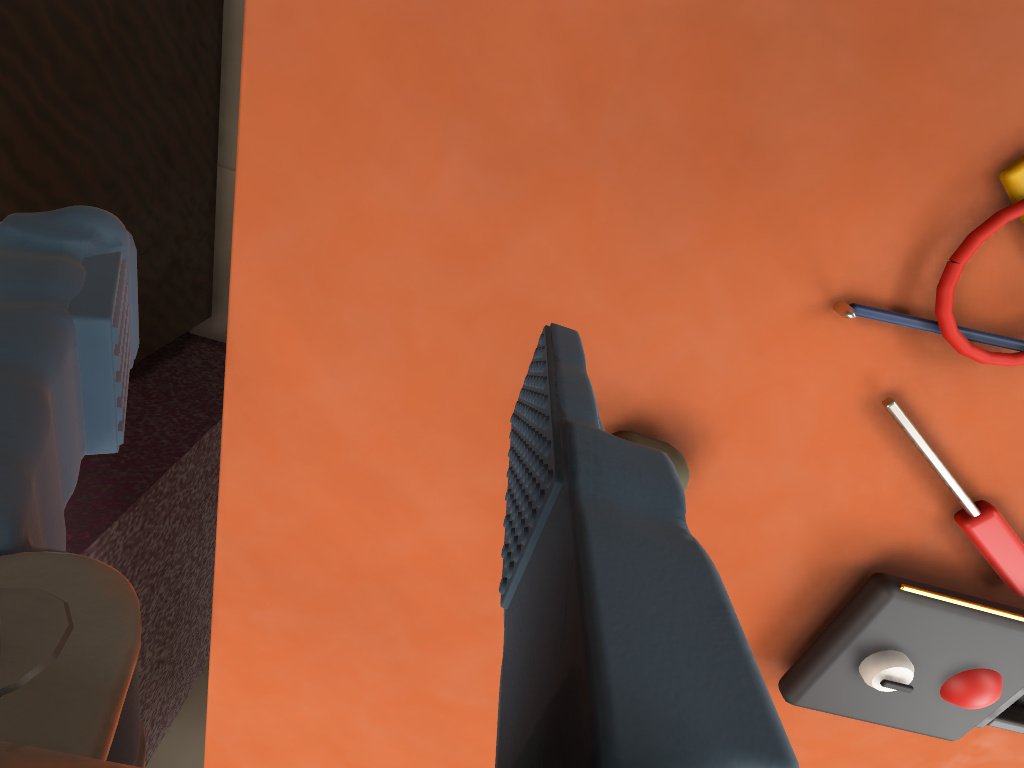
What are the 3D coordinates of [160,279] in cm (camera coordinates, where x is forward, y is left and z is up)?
(85.1, 58.1, 17.3)

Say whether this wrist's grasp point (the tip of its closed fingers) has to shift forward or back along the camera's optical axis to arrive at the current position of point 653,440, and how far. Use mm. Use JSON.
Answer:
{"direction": "forward", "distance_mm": 152}

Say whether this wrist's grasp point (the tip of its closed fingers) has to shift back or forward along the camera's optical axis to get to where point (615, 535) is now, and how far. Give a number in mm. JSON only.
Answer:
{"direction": "back", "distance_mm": 78}

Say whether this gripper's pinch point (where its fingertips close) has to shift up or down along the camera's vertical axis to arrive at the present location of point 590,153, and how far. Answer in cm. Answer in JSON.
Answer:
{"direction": "up", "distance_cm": 10.5}

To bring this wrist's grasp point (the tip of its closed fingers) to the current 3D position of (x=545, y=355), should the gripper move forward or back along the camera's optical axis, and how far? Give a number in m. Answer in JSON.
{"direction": "back", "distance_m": 0.023}

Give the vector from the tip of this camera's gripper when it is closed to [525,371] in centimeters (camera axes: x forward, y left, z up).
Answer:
(14.9, -0.4, 0.4)

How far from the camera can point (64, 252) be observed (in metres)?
0.094

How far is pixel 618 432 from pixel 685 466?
1.62 inches

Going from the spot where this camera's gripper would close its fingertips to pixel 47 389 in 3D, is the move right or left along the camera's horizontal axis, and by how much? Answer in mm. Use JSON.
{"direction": "left", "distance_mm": 65}

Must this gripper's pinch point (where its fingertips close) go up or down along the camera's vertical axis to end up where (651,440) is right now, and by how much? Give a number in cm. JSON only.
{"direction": "down", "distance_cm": 3.6}

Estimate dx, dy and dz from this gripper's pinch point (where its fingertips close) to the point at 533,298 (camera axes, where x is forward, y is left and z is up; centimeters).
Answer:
(13.0, -0.8, 4.2)

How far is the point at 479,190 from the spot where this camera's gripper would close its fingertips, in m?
0.141

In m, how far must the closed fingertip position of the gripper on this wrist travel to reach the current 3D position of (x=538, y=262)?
0.135

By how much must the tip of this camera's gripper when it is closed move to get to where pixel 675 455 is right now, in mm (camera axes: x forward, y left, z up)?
(146, -88, -44)

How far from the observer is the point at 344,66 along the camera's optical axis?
229 mm

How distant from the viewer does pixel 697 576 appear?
0.065 meters

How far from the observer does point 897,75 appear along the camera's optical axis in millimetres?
224

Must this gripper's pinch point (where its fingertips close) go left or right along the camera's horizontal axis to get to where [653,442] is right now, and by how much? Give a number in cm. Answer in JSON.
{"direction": "right", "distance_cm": 7.7}
